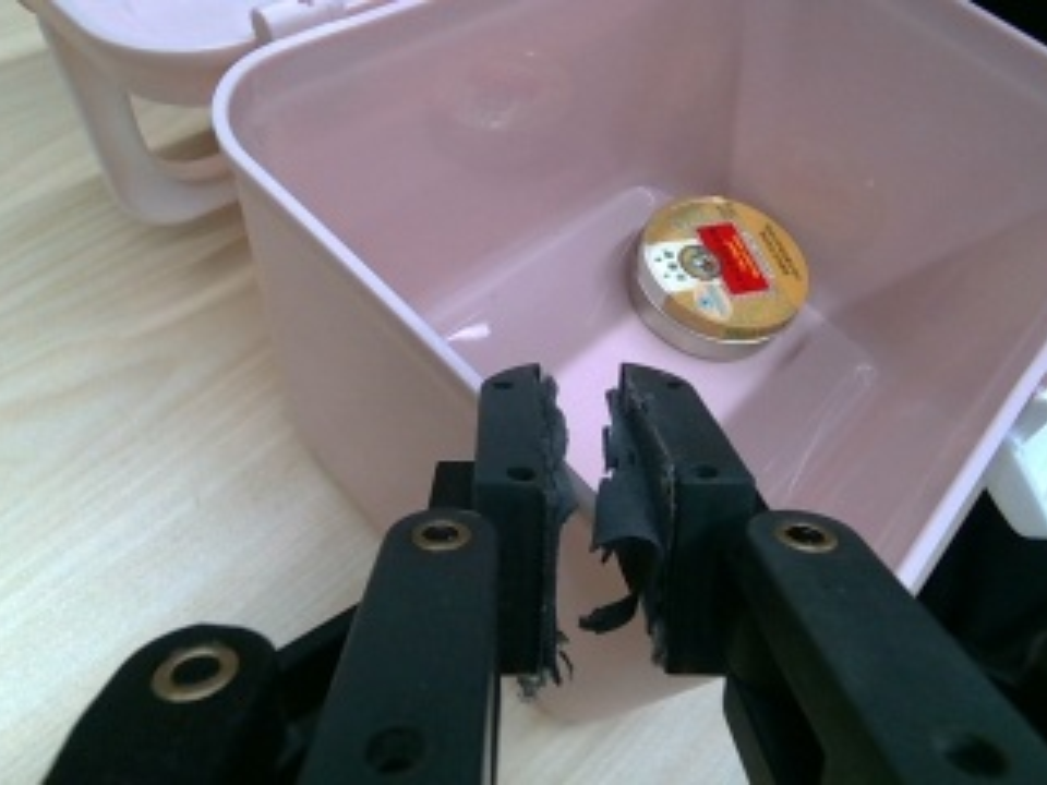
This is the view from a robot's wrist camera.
[INFO] gripper opening for the round gold tin (inches): 2.6
[INFO] camera depth of the round gold tin (inches): 11.0
